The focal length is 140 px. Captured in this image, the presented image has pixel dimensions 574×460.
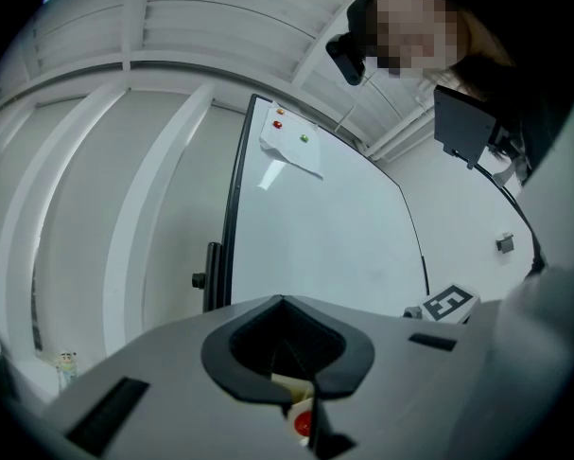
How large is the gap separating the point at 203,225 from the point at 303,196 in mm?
560

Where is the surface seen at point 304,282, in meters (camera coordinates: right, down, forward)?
(0.034, 0.104, 0.273)

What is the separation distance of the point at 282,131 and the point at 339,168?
0.800 feet

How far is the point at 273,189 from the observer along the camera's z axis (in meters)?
0.308

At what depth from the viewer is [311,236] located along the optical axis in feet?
1.050

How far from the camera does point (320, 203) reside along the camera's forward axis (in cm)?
37.1

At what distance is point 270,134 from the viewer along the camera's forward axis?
14.43 inches

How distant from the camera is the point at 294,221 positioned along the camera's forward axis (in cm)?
30.8

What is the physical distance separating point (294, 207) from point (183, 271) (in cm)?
58.3

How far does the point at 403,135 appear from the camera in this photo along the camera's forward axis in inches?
50.84

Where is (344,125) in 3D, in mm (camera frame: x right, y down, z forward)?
(692, -1241, 1419)

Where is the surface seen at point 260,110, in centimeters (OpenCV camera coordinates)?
(-8.6, -40.3, 39.4)

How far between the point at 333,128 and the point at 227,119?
1287 millimetres

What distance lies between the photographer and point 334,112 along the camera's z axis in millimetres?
1272

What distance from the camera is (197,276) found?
7.16 inches

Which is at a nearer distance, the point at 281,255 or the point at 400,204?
the point at 281,255

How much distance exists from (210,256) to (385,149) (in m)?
2.210

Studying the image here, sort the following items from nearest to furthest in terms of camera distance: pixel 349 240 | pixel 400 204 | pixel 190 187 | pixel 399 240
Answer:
pixel 349 240, pixel 399 240, pixel 190 187, pixel 400 204

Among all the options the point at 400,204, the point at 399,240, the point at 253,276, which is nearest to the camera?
the point at 253,276

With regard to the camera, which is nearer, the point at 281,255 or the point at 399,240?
the point at 281,255

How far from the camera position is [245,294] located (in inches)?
8.43

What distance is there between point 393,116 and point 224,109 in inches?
82.40

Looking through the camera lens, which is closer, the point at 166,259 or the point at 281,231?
the point at 281,231
